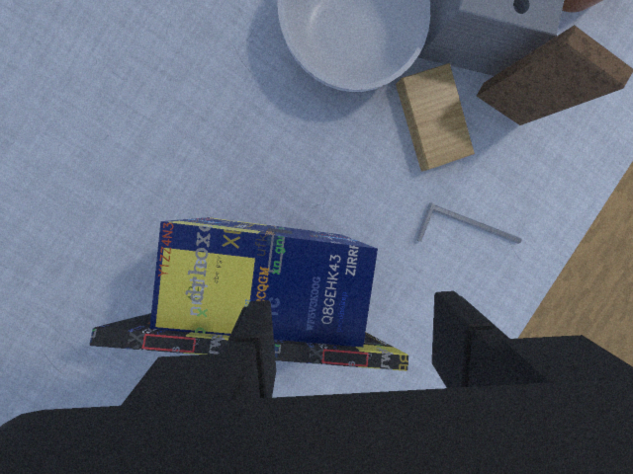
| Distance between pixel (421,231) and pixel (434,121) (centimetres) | 7.5 |
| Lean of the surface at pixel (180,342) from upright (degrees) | 77 |
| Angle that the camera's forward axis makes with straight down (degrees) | 8 |
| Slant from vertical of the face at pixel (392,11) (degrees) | 49 |
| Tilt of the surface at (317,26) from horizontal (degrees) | 0 |
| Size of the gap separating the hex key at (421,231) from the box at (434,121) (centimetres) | 2.3 |
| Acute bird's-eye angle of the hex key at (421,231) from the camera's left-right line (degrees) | 20 |
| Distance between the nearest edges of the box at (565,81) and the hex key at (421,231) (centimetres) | 7.6 |
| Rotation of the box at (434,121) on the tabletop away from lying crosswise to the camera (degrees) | 71 |
